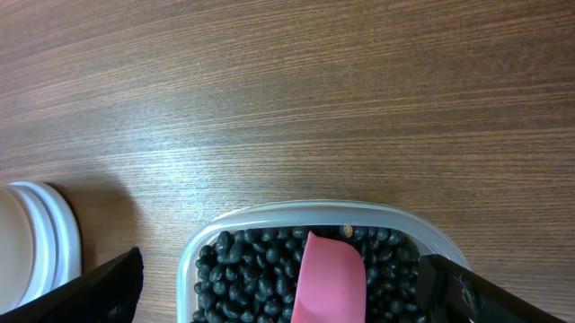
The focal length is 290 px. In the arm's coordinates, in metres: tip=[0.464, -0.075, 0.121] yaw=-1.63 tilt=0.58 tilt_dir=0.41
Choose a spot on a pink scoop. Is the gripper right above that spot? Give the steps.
Pink scoop: at (330, 294)
Going straight down, the gripper lands at: (322, 233)
Offset right in the picture ≈ 0.008 m
Offset up in the picture ≈ -0.026 m
Picture right, in the arm's axes = (cos(yaw), sin(yaw)) = (cos(-1.63), sin(-1.63)) = (-0.059, -0.998)
Picture up, in the arm's axes = (-sin(yaw), cos(yaw)) = (0.998, -0.059)
Move = offset right · picture right + offset up · picture up = 0.008 · (-0.059, -0.998) + (-0.026) · (0.998, -0.059) = (-0.026, -0.006) m
Target = tip + move = (0.464, -0.075) + (-0.026, -0.006) = (0.438, -0.081) m
Length of the move = √((-0.026)² + (-0.006)²) = 0.027 m
Lined up (within 0.02 m)? 0.027 ≥ 0.02, so no
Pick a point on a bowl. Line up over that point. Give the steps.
Bowl: at (328, 212)
Going straight down, the gripper lands at: (322, 233)
Offset right in the picture ≈ 0.005 m
Offset up in the picture ≈ 0.013 m
Picture right, in the arm's axes = (cos(yaw), sin(yaw)) = (cos(-1.63), sin(-1.63)) = (-0.059, -0.998)
Picture up, in the arm's axes = (-sin(yaw), cos(yaw)) = (0.998, -0.059)
Move = offset right · picture right + offset up · picture up = 0.005 · (-0.059, -0.998) + 0.013 · (0.998, -0.059) = (0.013, -0.006) m
Target = tip + move = (0.464, -0.075) + (0.013, -0.006) = (0.477, -0.081) m
Length of the move = √(0.013² + (-0.006)²) = 0.014 m
Lined up to begin with (within 0.02 m)? 0.014 < 0.02, so yes
